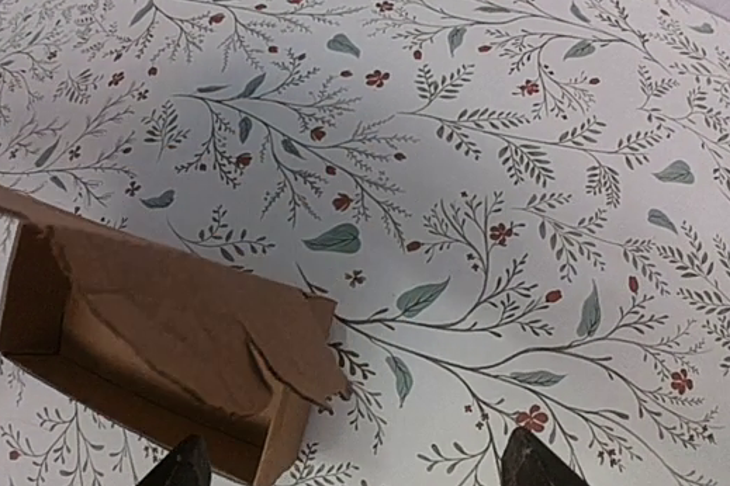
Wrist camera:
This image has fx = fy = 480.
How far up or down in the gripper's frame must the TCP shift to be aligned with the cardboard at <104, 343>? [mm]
97 mm down
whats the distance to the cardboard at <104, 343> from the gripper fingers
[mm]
about 228 mm
